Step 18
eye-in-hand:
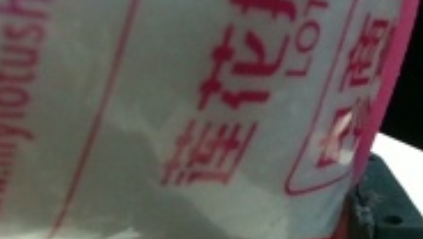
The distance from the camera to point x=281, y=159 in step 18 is 65 mm.
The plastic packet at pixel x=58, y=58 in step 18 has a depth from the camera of 49 mm.
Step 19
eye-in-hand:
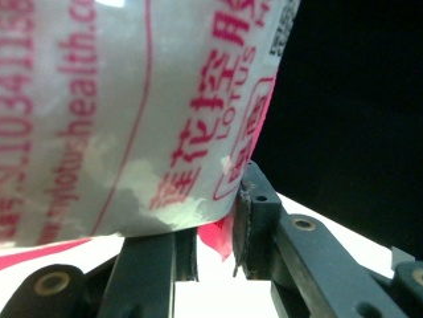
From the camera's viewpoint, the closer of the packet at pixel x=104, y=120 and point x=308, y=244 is the packet at pixel x=104, y=120.
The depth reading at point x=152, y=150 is 56 mm.
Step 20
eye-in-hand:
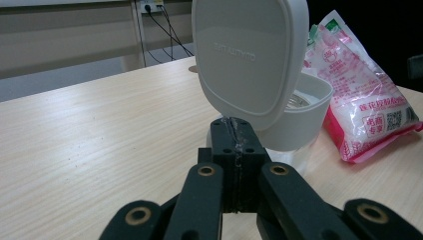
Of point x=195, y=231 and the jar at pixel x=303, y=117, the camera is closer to point x=195, y=231.
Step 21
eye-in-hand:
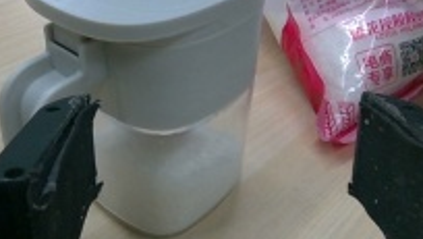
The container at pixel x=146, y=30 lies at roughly 135 mm from the camera.
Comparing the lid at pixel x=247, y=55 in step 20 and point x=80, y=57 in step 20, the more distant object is point x=80, y=57 in step 20.
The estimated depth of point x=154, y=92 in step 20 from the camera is 392 mm.
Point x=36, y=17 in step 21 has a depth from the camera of 376 mm.
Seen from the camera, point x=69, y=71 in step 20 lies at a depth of 1893 mm.
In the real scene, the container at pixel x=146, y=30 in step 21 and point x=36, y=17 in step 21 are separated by 281 mm, point to point.
